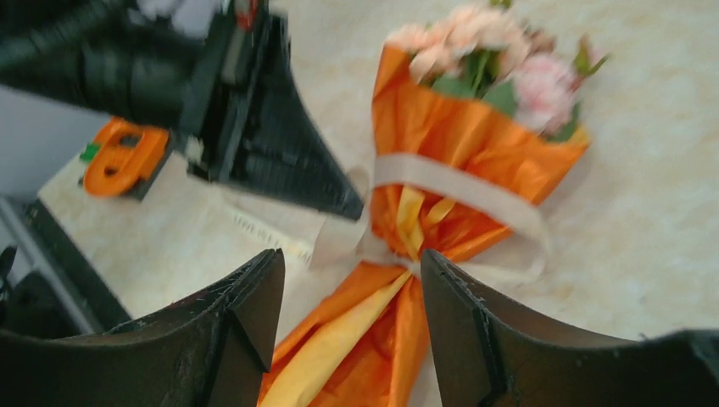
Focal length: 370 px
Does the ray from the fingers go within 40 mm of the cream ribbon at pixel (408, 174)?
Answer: No
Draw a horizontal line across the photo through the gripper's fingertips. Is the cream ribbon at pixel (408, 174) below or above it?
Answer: Above
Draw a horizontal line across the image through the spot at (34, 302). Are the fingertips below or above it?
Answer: Above
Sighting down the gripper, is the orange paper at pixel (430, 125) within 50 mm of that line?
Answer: No
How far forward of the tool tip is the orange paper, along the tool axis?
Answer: 211 mm
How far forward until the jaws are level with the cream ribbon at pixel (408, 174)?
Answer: 124 mm
